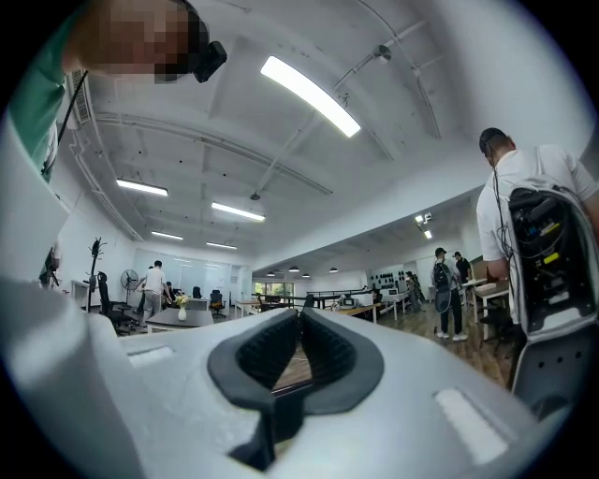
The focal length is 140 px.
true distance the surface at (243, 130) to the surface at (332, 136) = 1.51 m
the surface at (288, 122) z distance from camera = 1.86 m
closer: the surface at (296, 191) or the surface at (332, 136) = the surface at (332, 136)
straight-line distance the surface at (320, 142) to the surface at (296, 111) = 0.71 m
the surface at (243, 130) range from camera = 1.91 m
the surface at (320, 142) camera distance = 2.24 m
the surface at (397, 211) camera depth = 2.08 m
